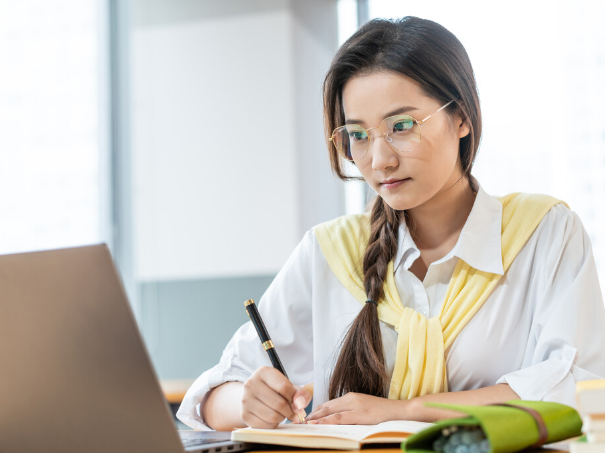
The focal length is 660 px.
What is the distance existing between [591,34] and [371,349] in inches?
103

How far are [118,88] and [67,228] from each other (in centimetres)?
79

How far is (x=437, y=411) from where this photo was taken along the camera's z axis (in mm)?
1030

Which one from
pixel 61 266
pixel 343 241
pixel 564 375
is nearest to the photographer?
pixel 61 266

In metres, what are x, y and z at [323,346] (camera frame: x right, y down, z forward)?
(0.04, 0.25, 1.39)

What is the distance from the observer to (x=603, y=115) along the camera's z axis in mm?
3146

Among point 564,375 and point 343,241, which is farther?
point 343,241

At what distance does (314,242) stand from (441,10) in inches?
93.7

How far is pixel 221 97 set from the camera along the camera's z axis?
131 inches

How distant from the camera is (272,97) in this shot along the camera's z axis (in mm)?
3231

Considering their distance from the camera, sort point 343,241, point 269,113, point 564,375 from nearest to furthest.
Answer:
point 564,375 < point 343,241 < point 269,113

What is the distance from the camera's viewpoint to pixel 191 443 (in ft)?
2.86

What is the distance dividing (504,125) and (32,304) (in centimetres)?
292

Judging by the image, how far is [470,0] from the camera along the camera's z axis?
11.1 feet

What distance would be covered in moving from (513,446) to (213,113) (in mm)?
2844

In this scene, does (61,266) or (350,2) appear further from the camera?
(350,2)

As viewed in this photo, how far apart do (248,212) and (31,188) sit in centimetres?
100

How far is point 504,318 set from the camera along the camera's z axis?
4.15 ft

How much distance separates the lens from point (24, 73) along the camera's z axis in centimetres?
298

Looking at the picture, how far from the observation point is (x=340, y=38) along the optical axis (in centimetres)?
356

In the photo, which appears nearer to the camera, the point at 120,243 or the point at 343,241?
the point at 343,241

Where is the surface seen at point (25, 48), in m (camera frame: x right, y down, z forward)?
(-1.24, -0.80, 2.98)

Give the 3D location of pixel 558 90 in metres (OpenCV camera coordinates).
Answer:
(1.25, -0.66, 3.21)
